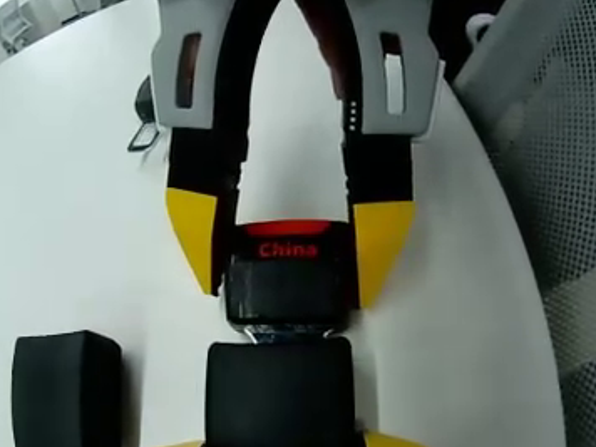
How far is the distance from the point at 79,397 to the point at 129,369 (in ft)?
0.110

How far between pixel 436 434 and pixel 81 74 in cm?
43.9

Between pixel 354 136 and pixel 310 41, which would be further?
pixel 310 41

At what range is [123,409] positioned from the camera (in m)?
0.126

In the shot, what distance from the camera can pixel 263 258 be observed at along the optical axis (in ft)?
0.448

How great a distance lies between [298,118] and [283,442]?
18.3 cm

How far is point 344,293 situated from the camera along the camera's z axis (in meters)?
0.132

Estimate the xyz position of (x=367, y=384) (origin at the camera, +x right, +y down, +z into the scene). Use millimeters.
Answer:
(28, 62, 127)

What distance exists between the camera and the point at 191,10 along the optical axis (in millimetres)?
104

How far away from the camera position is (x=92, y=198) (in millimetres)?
199

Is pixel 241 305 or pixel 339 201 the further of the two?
pixel 339 201

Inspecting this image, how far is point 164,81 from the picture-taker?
115mm

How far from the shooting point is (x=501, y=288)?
14.4 centimetres

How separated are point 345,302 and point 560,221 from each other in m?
0.143

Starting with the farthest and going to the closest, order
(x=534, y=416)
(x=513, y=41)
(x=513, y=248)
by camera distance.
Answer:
(x=513, y=41) > (x=513, y=248) > (x=534, y=416)

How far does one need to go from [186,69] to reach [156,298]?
10.4cm

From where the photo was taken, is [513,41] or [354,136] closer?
[354,136]

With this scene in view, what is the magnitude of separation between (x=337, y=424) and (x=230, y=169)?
96 mm

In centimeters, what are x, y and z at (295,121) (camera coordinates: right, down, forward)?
(-0.1, -6.4, 21.6)

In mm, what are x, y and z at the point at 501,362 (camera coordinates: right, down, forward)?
(88, 56, 125)

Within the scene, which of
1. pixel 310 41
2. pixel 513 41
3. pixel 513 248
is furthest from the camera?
pixel 310 41

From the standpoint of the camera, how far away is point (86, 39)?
404 mm

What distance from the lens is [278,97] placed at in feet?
0.764
